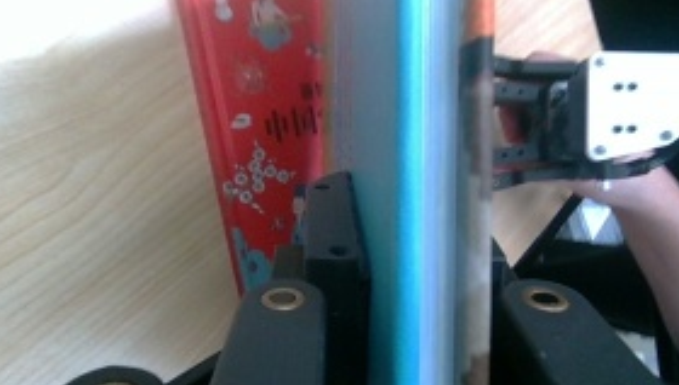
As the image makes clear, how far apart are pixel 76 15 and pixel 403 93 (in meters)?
0.23

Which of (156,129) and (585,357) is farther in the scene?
(156,129)

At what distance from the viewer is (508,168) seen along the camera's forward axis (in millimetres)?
327

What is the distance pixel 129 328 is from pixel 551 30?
0.44 meters

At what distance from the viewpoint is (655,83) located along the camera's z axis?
0.27 metres

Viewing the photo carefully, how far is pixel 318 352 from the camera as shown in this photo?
0.06 meters

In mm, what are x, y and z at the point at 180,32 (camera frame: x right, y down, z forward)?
(-83, -83, 275)

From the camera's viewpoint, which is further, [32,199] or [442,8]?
[32,199]

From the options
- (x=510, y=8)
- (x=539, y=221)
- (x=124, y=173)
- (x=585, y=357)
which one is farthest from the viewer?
(x=539, y=221)

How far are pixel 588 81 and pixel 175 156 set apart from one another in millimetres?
215

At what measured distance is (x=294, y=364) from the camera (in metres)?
0.06

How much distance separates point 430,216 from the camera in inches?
2.50

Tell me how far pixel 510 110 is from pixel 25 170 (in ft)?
0.91

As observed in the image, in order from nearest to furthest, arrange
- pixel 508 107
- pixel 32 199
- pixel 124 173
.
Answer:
1. pixel 32 199
2. pixel 124 173
3. pixel 508 107

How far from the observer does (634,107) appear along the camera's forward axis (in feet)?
0.88

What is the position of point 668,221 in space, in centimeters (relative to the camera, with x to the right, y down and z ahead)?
(25.3, 2.3, 40.8)

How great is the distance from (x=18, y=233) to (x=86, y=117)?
2.41 inches

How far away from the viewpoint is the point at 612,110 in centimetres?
26.8

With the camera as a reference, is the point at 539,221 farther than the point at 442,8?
Yes

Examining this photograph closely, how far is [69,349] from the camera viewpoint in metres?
0.24

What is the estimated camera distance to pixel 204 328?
0.28 metres

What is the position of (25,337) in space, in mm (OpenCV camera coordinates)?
(-142, 66, 231)

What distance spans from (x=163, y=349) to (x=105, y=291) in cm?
4.4
